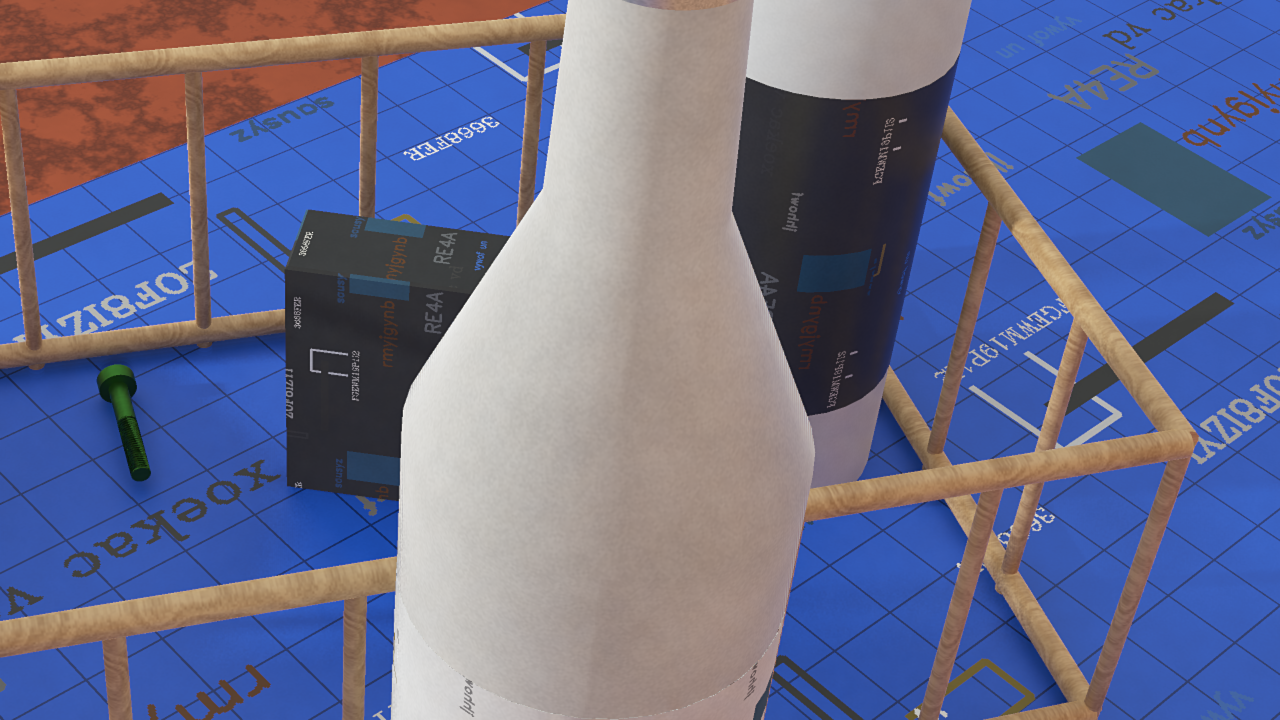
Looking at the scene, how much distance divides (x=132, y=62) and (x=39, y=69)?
26mm

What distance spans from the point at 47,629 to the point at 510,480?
5.27 inches

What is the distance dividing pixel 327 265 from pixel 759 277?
0.390ft

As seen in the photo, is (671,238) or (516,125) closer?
(671,238)

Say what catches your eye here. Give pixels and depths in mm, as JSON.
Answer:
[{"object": "bolt", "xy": [120, 395], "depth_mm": 651}]

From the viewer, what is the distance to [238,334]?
0.683 m

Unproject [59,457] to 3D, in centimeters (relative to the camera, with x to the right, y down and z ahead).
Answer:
(-17.3, 2.9, 64.0)

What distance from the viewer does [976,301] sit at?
62.8 centimetres

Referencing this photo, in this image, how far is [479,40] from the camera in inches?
25.23

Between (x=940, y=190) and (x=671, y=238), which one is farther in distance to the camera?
(x=940, y=190)

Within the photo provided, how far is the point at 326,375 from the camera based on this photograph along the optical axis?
0.610 meters

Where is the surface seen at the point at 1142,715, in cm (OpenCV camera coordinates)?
(14.1, 10.0, 60.4)

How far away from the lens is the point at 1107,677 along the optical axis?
58.3 centimetres

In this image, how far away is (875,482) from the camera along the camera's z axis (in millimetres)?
503

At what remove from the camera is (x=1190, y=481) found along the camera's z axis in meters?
0.682

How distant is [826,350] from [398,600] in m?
0.230

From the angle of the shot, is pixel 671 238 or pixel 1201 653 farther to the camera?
pixel 1201 653

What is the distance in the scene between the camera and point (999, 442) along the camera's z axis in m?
0.687
